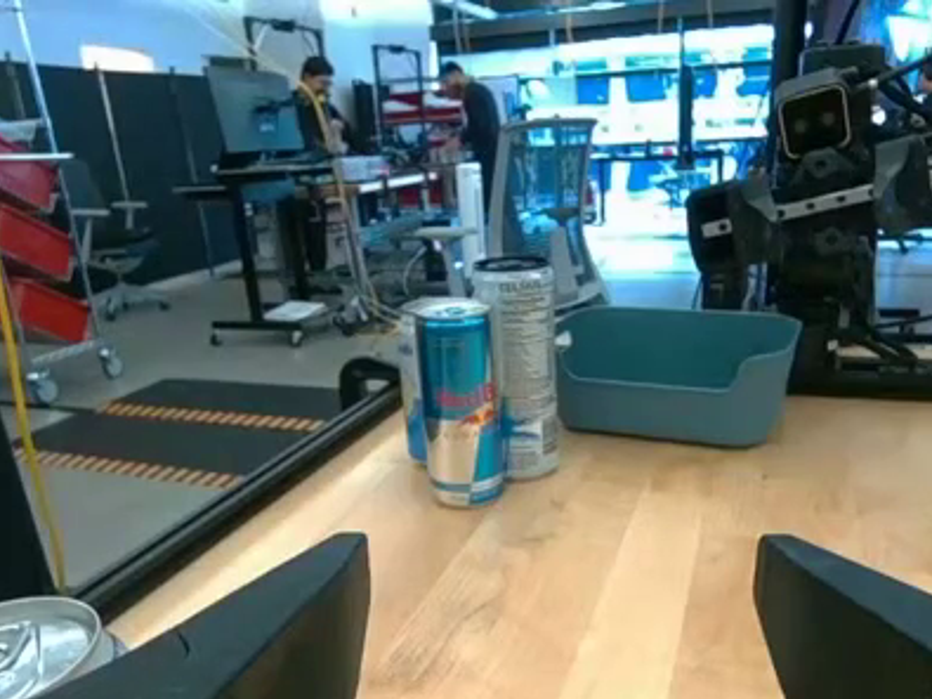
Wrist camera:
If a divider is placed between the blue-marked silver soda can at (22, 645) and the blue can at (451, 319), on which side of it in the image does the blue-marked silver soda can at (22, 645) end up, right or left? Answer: left
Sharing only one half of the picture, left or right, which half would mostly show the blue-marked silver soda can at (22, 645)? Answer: left
